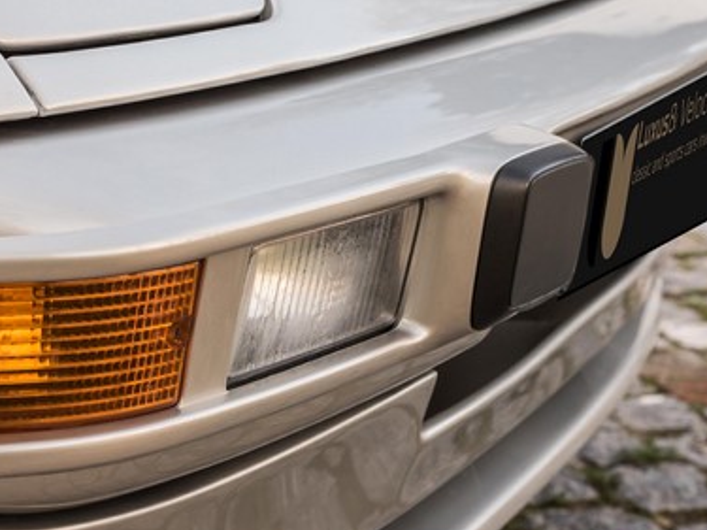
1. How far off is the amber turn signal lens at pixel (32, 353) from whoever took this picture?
106.9 centimeters
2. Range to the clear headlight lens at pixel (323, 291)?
115.2 centimeters
